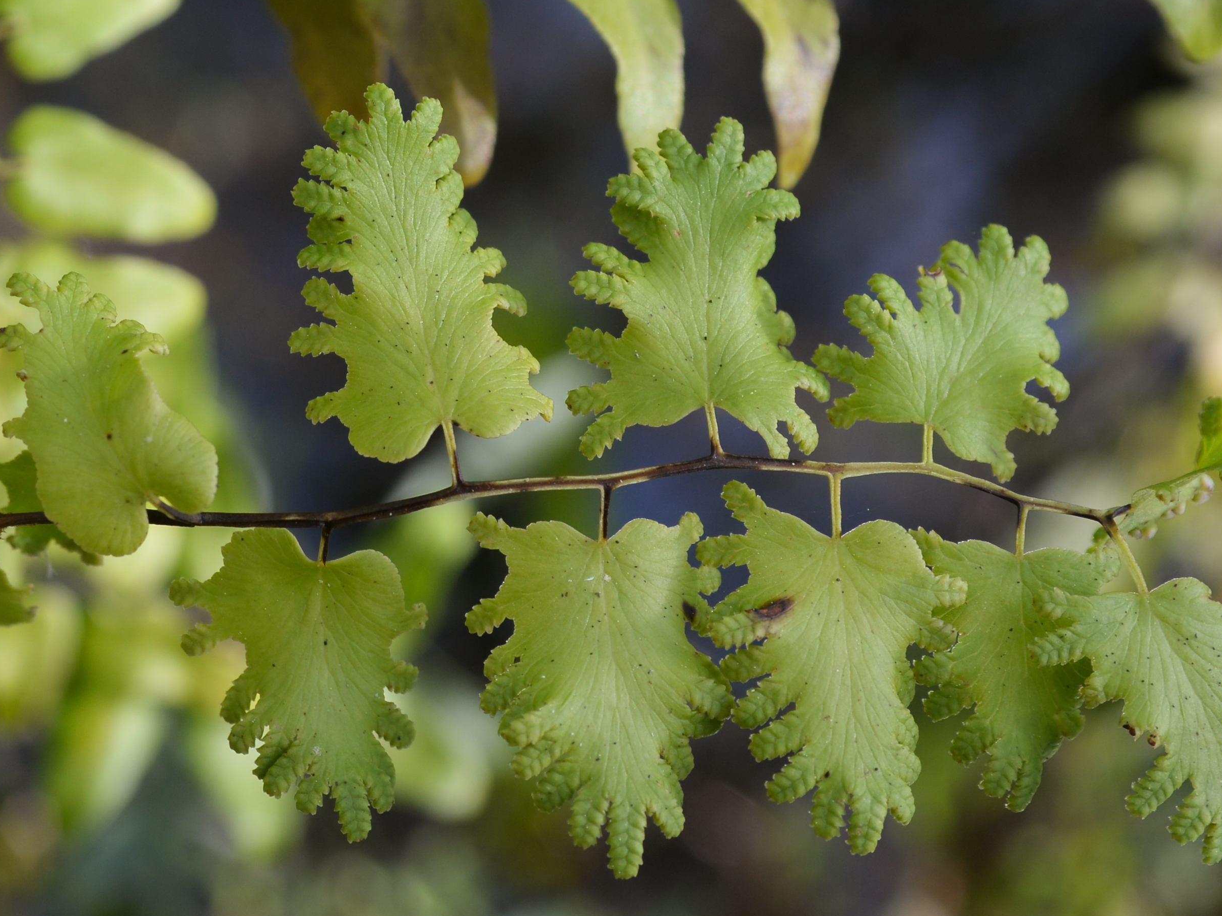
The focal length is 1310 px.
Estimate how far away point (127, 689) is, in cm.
17.1
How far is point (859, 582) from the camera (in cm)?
9.7
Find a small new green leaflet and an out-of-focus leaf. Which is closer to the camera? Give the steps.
Small new green leaflet: at (406, 288), depth: about 9.6 cm
Out-of-focus leaf: at (101, 180), depth: about 14.1 cm
Depths: 9.6 < 14.1
Answer: small new green leaflet
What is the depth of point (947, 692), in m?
0.095
